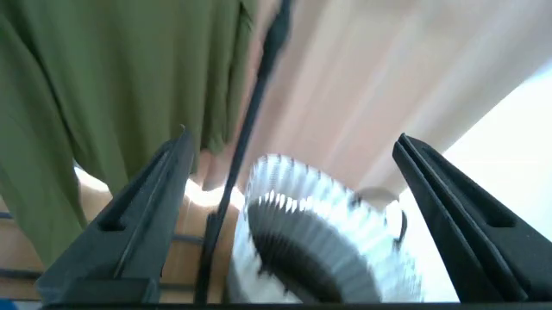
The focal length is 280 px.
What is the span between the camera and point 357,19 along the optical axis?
0.691 metres

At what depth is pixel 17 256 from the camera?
729mm

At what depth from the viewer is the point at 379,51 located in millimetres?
763

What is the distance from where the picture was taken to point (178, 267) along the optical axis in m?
0.883

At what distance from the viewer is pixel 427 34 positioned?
711mm

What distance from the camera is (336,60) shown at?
0.777 m

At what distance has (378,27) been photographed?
0.715 meters

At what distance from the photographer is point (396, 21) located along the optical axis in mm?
704

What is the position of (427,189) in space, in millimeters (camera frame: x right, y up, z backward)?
(62, -14, -113)

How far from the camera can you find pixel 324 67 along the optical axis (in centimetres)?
79.2
